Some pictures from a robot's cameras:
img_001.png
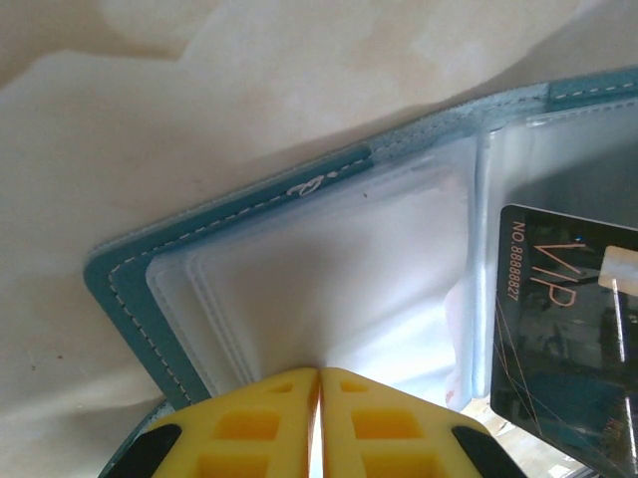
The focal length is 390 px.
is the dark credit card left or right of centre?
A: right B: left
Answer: A
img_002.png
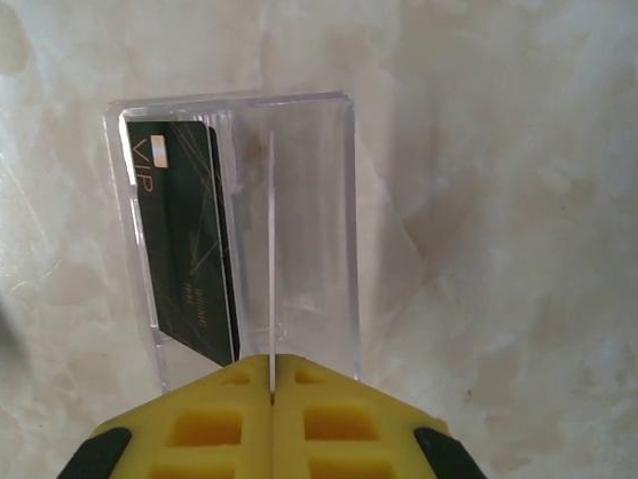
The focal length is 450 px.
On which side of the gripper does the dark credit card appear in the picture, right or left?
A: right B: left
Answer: B
